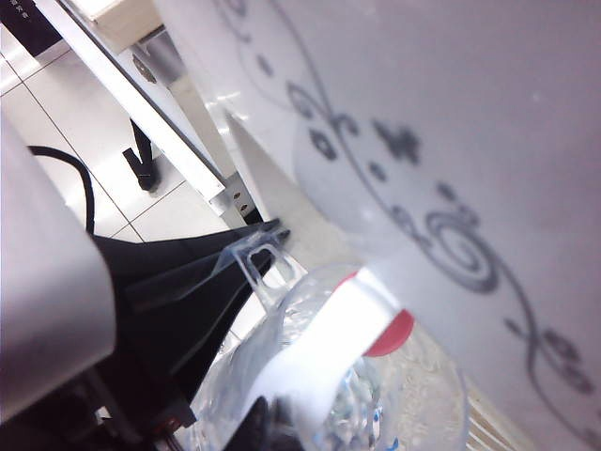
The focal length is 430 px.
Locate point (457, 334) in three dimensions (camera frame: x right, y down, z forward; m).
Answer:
(0.027, 0.019, 0.075)

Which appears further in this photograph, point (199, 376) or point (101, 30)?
point (101, 30)

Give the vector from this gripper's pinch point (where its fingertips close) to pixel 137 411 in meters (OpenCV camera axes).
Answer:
(-0.043, 0.021, 0.037)

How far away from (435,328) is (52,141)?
1378mm

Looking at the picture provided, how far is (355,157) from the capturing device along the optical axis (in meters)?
0.062

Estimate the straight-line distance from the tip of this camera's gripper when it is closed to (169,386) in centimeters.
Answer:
6.2

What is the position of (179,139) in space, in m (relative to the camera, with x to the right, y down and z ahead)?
(-0.122, -0.082, 0.416)

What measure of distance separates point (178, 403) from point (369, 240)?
98 mm

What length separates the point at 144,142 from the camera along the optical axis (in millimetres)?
1104

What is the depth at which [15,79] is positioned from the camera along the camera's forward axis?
51.77 inches

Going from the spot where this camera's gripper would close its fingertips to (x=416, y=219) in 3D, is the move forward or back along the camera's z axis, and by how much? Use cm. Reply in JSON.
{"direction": "back", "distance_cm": 3.5}

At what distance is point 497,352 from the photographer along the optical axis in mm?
66

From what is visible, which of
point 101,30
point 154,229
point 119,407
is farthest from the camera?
point 154,229

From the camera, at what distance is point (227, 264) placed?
0.535 ft

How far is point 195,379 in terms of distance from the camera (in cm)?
15.1

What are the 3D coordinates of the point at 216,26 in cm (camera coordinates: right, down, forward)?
(-1.5, -3.3, 7.1)

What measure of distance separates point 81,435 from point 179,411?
0.096 feet

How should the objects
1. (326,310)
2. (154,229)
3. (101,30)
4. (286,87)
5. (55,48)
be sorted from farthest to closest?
(55,48), (154,229), (101,30), (326,310), (286,87)

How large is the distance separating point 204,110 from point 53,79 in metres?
1.249

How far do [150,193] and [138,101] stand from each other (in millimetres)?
716

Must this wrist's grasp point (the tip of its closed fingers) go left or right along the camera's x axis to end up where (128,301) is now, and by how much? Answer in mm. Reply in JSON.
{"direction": "left", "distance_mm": 51}

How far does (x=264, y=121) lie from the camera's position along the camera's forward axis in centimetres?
8.4

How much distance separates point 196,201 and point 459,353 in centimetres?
105.5

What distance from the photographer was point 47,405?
127 millimetres

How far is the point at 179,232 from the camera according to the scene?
1062mm

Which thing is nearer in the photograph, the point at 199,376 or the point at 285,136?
the point at 285,136
